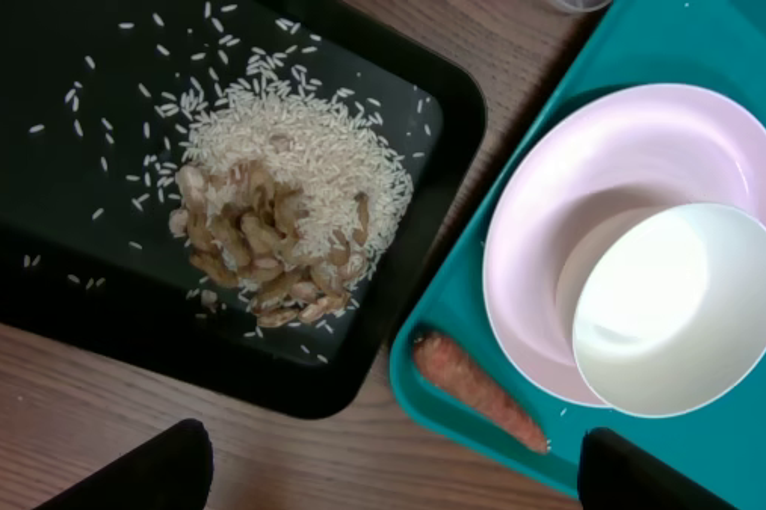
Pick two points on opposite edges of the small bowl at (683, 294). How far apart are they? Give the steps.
Physical size ≈ 11.8 cm
Edges: (595, 393), (761, 227)
Size in the image = √((761 - 595)² + (393 - 227)²) = 235 px
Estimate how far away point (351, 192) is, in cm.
24.9
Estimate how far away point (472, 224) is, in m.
0.26
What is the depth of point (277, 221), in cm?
23.4
